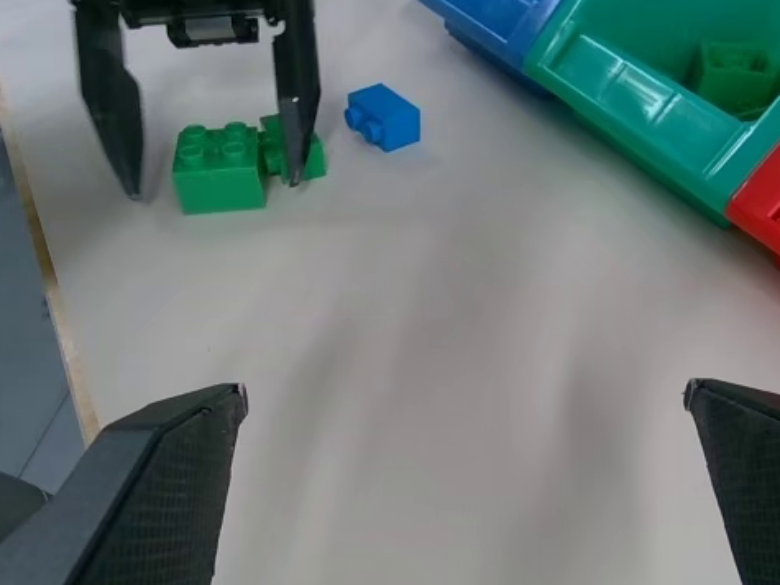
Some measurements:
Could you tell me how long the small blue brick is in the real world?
3.6cm
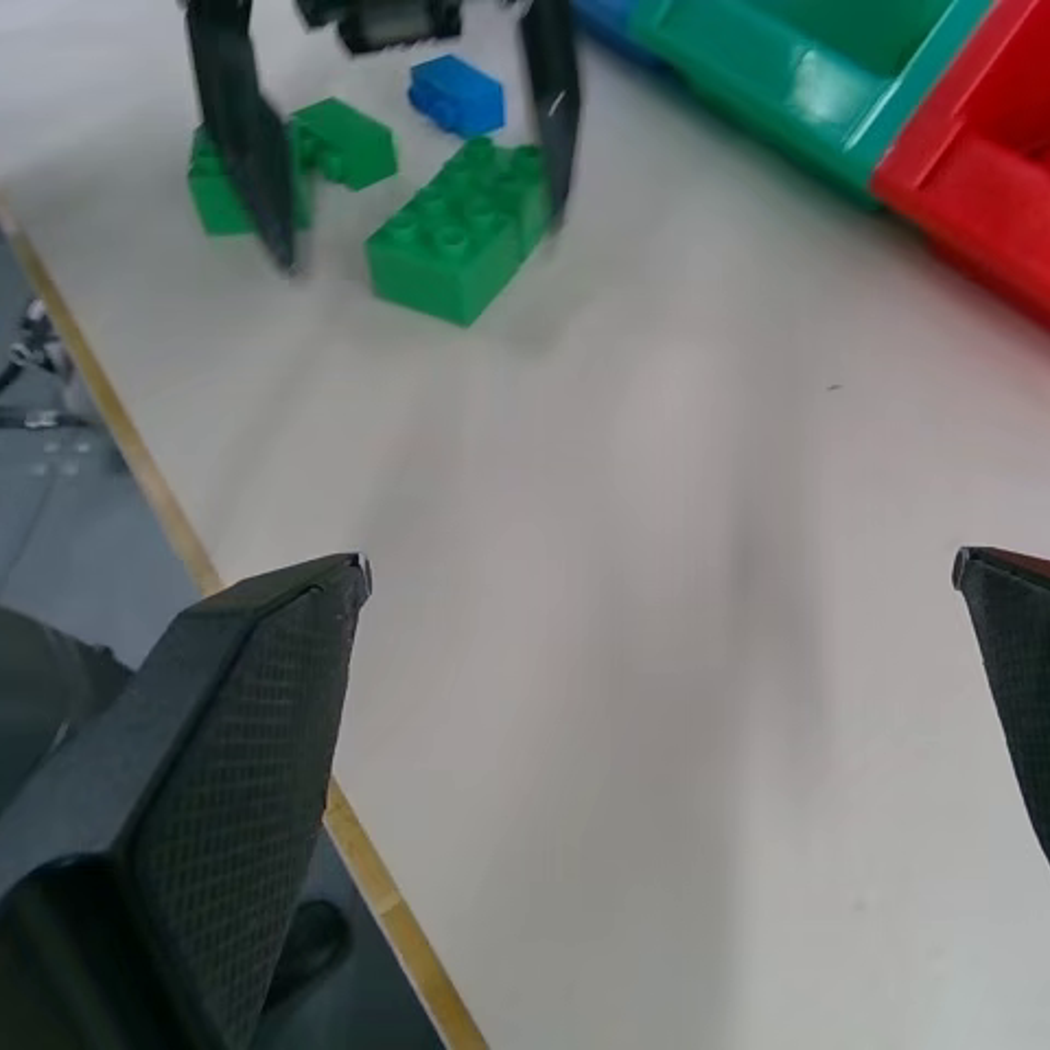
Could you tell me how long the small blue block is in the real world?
3.6cm
